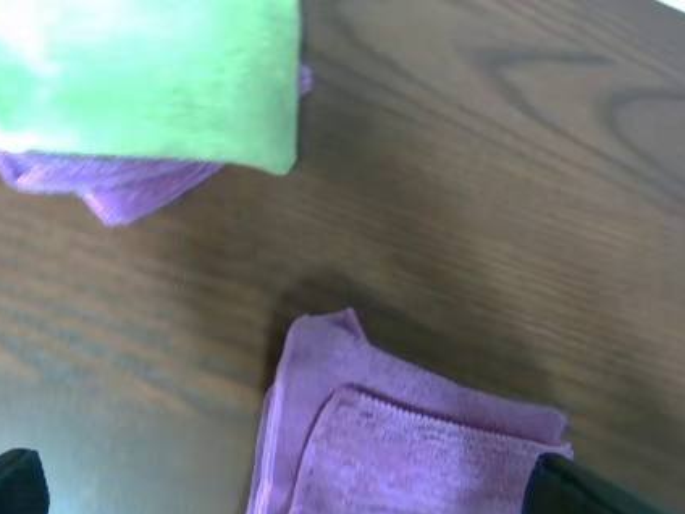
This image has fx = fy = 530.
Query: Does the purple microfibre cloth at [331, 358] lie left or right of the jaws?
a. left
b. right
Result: b
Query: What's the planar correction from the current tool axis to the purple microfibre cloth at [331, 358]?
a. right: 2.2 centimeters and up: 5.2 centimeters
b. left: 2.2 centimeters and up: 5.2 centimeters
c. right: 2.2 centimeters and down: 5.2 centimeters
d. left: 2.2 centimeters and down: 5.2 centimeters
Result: c
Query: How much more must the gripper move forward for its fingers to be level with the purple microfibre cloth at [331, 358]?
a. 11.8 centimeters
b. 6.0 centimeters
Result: a
